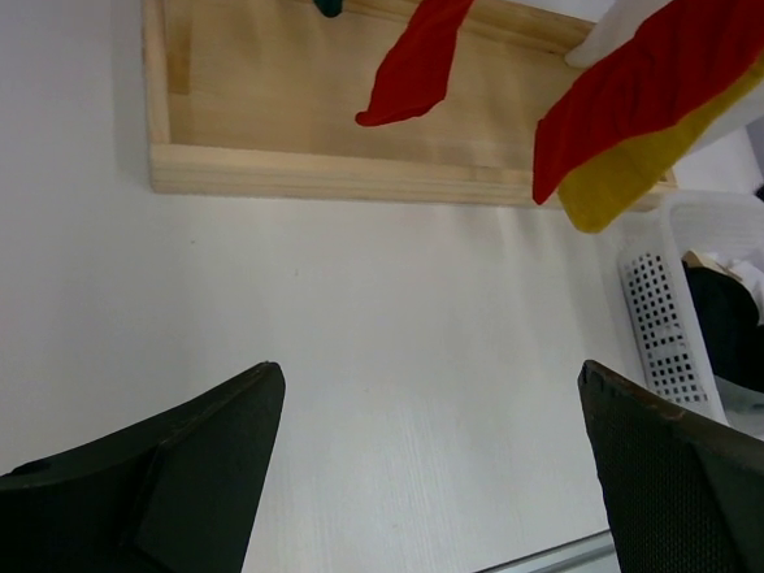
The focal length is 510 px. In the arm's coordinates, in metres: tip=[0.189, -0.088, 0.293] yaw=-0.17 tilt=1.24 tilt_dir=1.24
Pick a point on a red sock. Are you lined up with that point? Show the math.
Red sock: pixel (697, 44)
Where the gripper would land if it went straight down: (279, 443)
Gap right in the picture: about 0.150 m
Gap up in the picture: about 0.183 m
Picture right, in the arm's axes = (cos(yaw), sin(yaw)) = (cos(-0.17), sin(-0.17)) = (0.986, -0.169)
Picture up, in the arm's axes = (-sin(yaw), cos(yaw)) = (0.169, 0.986)
Move = gap right * picture right + gap up * picture up = 0.150 * (0.986, -0.169) + 0.183 * (0.169, 0.986) = (0.179, 0.155) m
Goal = tip + move = (0.189, -0.088) + (0.179, 0.155) = (0.368, 0.067) m
Distance to move = sqrt(0.179^2 + 0.155^2) = 0.237 m
Lined up (within 0.02 m)? 0.237 >= 0.02, so no
